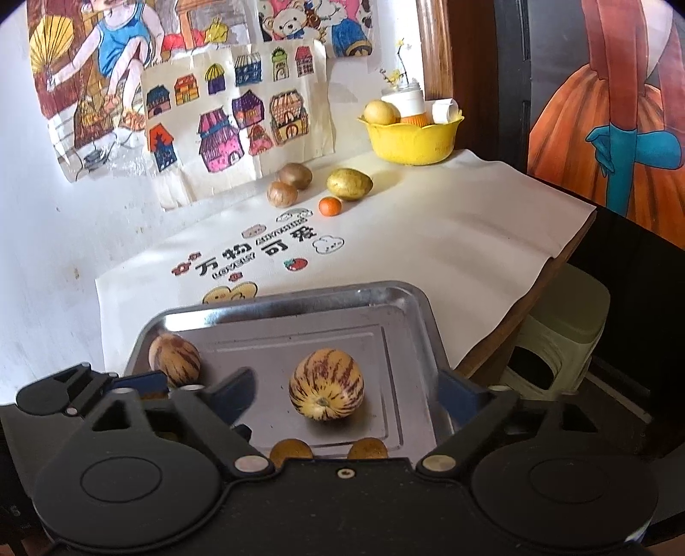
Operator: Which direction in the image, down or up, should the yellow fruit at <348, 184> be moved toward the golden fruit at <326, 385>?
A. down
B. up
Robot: A
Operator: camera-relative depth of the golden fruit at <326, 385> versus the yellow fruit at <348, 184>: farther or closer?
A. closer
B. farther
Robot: A
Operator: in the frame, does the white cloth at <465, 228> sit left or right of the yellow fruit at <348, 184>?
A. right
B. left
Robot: A
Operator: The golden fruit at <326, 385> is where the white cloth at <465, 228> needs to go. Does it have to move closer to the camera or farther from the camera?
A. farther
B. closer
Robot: B
